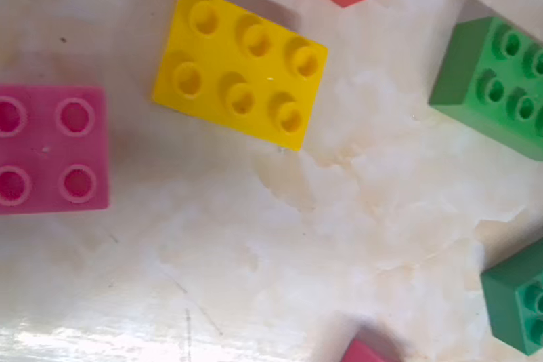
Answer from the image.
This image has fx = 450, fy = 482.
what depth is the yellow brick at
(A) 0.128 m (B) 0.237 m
A

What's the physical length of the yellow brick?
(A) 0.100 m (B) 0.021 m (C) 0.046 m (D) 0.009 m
C

